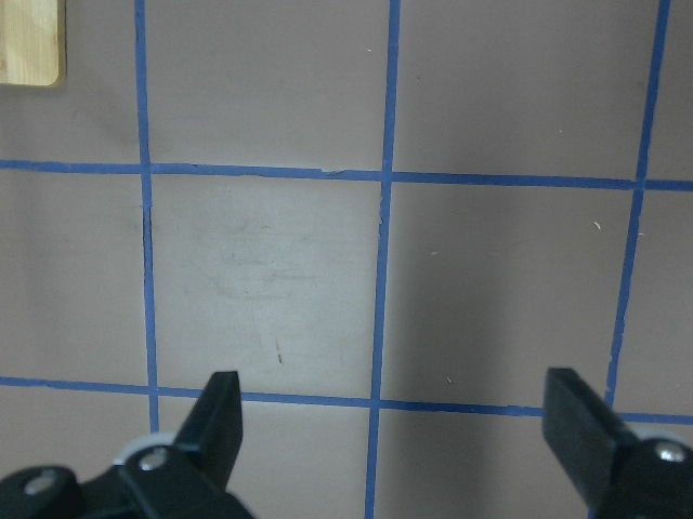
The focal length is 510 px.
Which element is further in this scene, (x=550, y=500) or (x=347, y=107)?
(x=550, y=500)

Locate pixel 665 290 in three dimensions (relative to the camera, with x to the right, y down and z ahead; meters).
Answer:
(0.302, 0.032, 0.493)

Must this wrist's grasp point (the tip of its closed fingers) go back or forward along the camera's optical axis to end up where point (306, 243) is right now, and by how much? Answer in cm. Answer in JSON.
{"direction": "forward", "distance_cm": 34.6}

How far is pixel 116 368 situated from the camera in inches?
21.34

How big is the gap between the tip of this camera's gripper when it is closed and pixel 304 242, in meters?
0.355

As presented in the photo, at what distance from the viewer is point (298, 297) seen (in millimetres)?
516

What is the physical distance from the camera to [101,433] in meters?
0.558

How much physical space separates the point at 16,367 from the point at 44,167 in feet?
0.729

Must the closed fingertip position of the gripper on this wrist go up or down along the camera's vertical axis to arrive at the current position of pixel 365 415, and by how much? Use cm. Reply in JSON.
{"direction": "down", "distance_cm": 12.9}

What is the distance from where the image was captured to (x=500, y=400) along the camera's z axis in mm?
524

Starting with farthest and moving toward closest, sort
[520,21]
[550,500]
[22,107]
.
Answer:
[550,500] > [22,107] > [520,21]

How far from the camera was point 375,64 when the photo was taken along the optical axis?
1.537 ft

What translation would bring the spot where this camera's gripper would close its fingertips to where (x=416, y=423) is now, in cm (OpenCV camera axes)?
(5.3, 13.6, 37.5)

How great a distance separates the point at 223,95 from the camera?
482 millimetres

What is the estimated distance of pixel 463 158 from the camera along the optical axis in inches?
18.89

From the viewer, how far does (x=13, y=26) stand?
47.7cm

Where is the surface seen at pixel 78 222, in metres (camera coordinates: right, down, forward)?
(-0.281, -0.036, 0.514)

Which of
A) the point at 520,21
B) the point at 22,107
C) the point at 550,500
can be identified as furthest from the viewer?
the point at 550,500

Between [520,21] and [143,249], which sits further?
[143,249]

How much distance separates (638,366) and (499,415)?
0.147m

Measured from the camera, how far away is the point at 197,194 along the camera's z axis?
502 millimetres

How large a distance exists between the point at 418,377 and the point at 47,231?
1.345 ft

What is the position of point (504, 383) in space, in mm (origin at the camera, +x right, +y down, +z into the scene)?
(153, 129, 521)

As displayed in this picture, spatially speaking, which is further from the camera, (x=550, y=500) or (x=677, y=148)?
(x=550, y=500)

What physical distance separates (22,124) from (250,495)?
454mm

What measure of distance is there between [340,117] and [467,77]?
0.122 m

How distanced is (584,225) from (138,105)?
1.458ft
